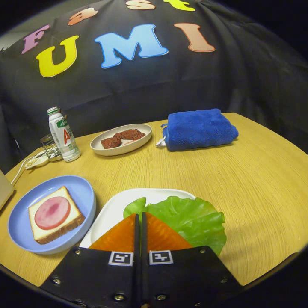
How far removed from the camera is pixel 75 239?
0.114m

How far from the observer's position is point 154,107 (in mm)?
683

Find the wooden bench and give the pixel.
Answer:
[268, 183]

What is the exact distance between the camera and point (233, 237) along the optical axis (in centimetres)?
11.3

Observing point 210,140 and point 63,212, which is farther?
point 210,140

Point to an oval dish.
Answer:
(102, 147)

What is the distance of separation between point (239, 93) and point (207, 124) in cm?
57.5

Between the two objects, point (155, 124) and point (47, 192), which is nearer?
point (47, 192)

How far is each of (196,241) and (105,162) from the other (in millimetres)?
304

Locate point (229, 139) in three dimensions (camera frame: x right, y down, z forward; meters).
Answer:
(0.184, -0.042, 0.303)

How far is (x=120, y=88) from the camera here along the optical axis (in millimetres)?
626

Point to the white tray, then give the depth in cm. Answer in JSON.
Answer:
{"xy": [113, 210], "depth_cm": 17.9}

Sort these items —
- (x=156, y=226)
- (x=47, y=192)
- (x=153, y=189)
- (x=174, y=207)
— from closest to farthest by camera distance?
(x=156, y=226), (x=174, y=207), (x=153, y=189), (x=47, y=192)

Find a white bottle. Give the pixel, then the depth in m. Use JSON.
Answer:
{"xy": [63, 134], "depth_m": 0.359}

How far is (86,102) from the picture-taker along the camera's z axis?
0.644m

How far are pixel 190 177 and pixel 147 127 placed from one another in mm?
292

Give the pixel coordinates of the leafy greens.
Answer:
(191, 218)

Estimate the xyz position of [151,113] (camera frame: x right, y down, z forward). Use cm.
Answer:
(-0.9, -23.8, 70.2)

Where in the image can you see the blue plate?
[27, 233]

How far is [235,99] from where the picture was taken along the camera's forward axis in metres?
0.643

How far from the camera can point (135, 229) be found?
10.1 cm

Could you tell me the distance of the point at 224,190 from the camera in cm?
19.1

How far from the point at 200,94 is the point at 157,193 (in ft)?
2.151
